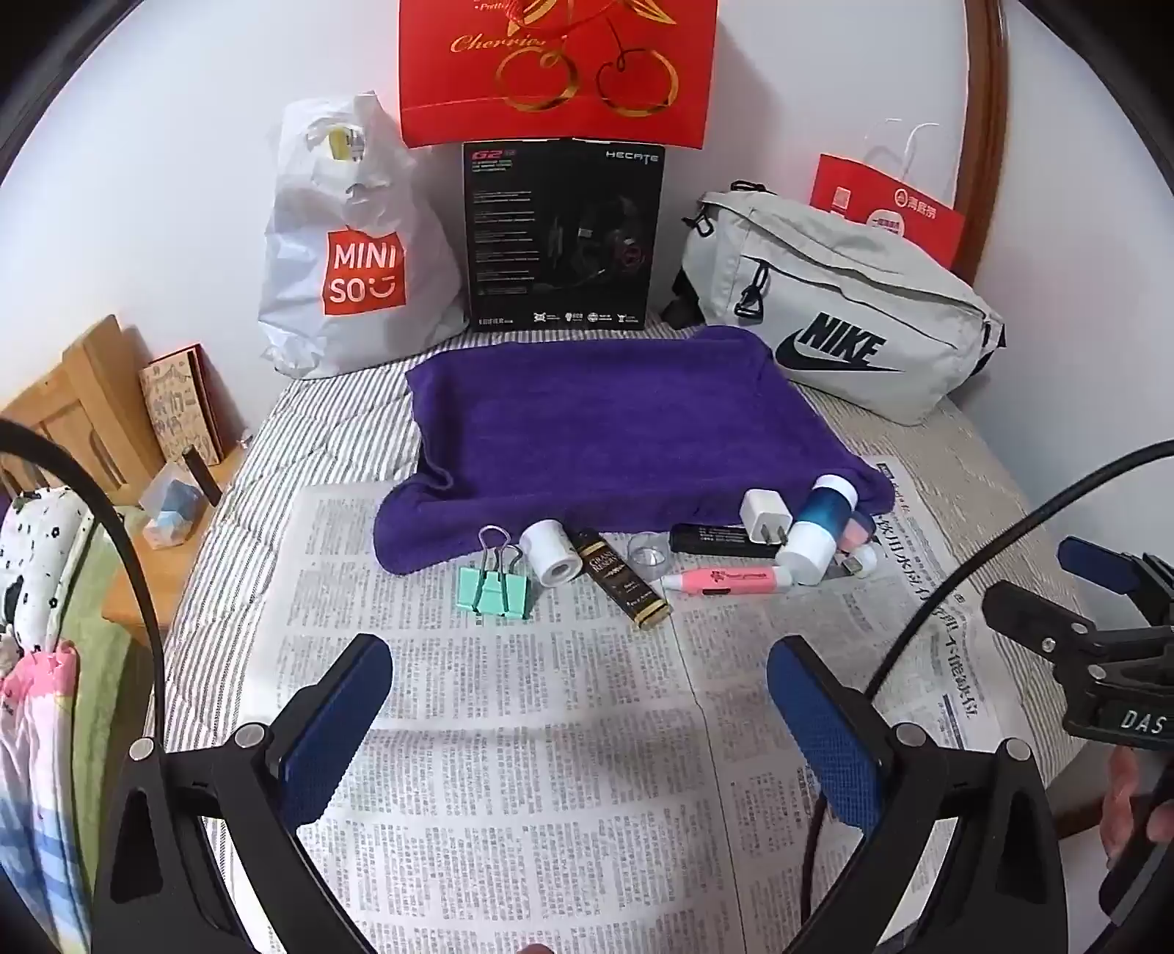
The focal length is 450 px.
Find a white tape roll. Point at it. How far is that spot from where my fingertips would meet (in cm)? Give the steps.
Where the fingertips would meet: pixel (578, 627), depth ~ 13.1 cm
White tape roll: pixel (544, 541), depth ~ 27.0 cm
Ahead = object depth - fingertip depth = 27.0 - 13.1 = 13.9 cm
Right of the fingertips ~ -2.1 cm
Down from the fingertips ~ -1.5 cm
Distance = sqrt(ahead**2 + right**2 + down**2) = sqrt(13.9**2 + (-2.1)**2 + (-1.5)**2) = 14.1 cm
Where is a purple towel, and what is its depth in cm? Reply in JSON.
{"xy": [629, 435], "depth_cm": 37.5}
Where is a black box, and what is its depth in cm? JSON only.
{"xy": [560, 216], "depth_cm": 40.8}
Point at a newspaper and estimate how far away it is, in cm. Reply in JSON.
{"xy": [569, 780], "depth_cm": 19.3}
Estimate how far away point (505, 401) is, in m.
0.403
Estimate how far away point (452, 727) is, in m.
0.210
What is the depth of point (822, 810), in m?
0.177
